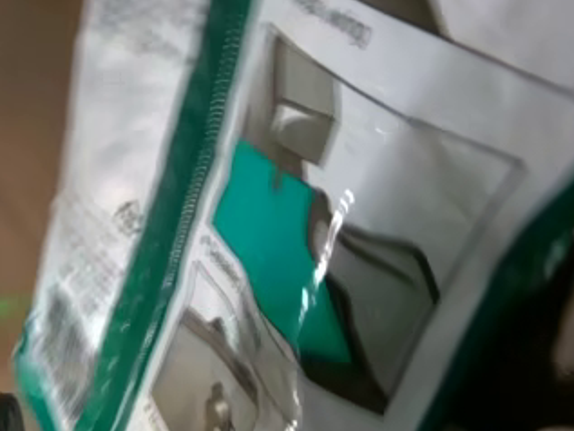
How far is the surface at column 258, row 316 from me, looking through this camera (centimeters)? Roughly 12 cm.
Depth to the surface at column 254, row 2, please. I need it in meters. Its depth is about 0.12 m.
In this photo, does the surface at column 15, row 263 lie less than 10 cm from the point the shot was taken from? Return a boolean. False
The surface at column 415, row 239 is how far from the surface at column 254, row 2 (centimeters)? Best guess: 6 cm.
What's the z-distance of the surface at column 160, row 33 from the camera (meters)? Somewhere near 0.14 m.
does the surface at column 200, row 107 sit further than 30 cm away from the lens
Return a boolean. False
